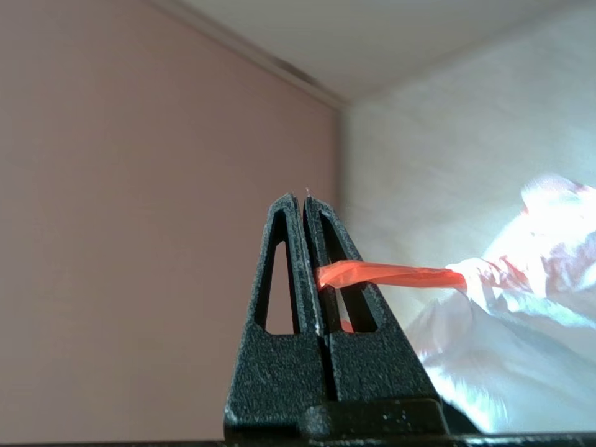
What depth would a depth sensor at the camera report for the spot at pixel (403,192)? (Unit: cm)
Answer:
~113.5cm
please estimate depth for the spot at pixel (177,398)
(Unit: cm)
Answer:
~82.5cm
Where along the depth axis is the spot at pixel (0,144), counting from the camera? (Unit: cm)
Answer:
~69.6cm
